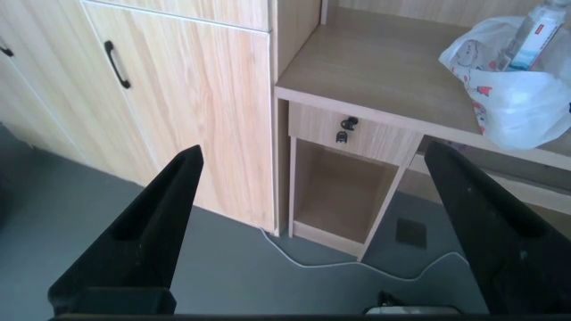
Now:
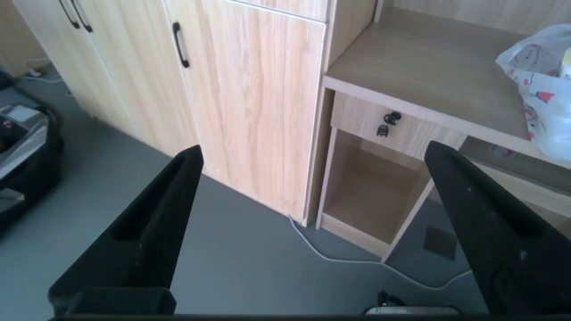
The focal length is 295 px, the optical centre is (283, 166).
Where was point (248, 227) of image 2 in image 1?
[219, 245]
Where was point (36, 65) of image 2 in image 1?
out of view
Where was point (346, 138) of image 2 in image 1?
[306, 145]
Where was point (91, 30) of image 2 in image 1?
[12, 54]
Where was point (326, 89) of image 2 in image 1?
[280, 100]
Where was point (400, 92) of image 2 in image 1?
[353, 96]
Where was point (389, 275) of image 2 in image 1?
[367, 273]
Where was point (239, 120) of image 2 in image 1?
[194, 138]
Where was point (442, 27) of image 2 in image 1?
[388, 24]
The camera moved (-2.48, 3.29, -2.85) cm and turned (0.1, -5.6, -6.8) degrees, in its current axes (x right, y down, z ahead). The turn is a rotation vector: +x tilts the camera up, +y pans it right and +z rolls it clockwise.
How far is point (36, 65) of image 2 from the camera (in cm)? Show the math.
Same point in image 1: out of view, so can't triangulate
Estimated depth ≈ 158.4 cm
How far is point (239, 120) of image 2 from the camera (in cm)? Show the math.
Same point in image 1: (194, 138)
Lens distortion: small
Corrected for the turn = (194, 138) rotated by (-0.1, 5.6, 6.8) degrees = (228, 131)
Disparity in x = 228 - 239 = -11 px
Pixels from centre = 228 - 283 = -55 px
Depth = (focal length * move right - pixels from centre * move ahead) / disparity = (295 * (-2.48) - (-55) * (-2.85)) / (-11) = (-731.6 - 156.75) / (-11) = -888.35 / (-11) = 80.8 cm
